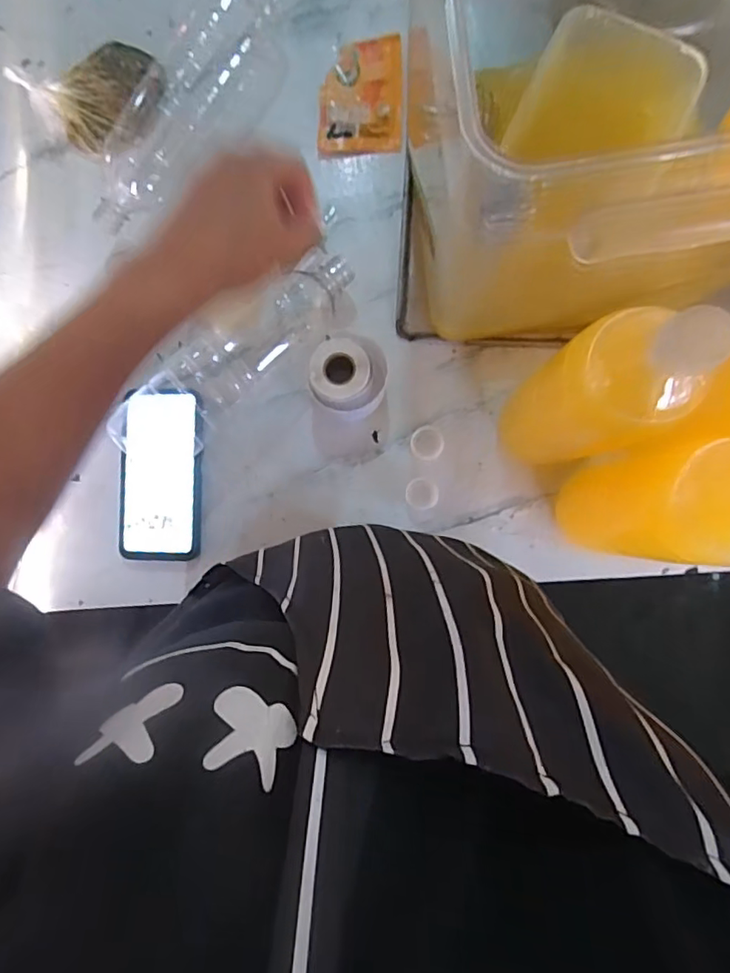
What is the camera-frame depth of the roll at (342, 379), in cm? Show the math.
Edge pixels: (308, 374), (386, 374)
True span parallel to the image plane ≈ 7.2 cm
Span in the image = 386 − 308 = 78 px
Focal length ≈ 570 px
Distance = focal length × true span / span in the image = 570 × 7.2 / 78 = 52.6 cm
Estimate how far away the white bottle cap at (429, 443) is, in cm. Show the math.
Edge pixels: (427, 425), (427, 461)
True span parallel to the image plane ≈ 3.4 cm
Span in the image = 461 − 425 = 36 px
Distance = focal length × true span / span in the image = 570 × 3.4 / 36 = 53.8 cm
